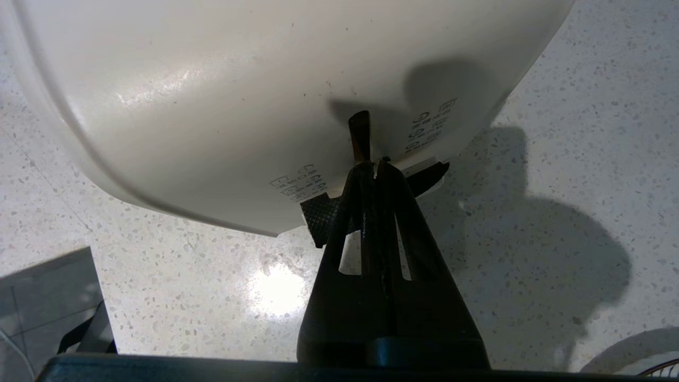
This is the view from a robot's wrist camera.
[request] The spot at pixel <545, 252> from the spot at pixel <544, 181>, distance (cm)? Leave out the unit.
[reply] 4
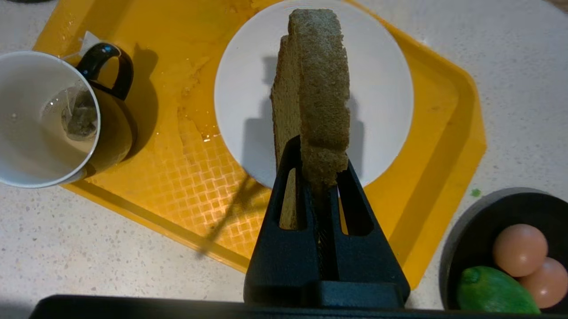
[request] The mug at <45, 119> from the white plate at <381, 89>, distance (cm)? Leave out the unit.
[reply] 31
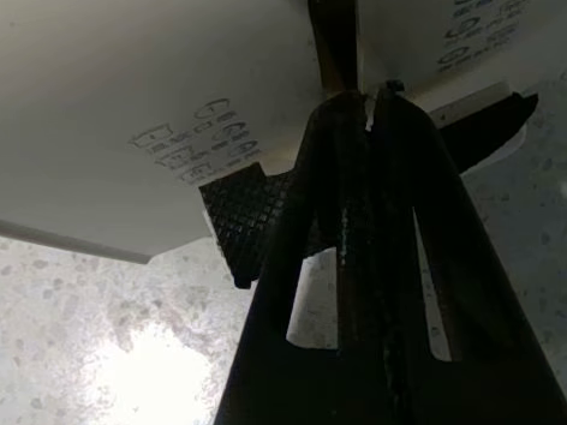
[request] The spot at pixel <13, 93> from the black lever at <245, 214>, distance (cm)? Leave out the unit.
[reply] 5
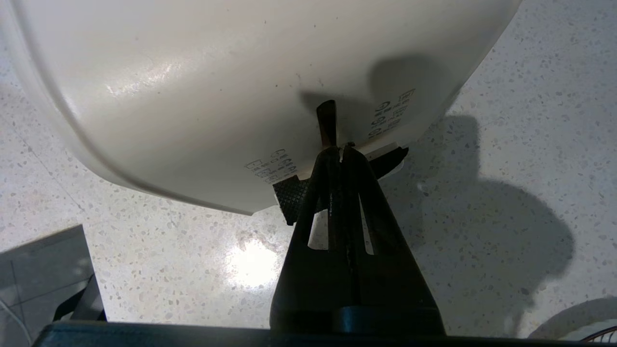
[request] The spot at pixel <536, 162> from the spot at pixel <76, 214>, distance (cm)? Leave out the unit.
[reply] 32
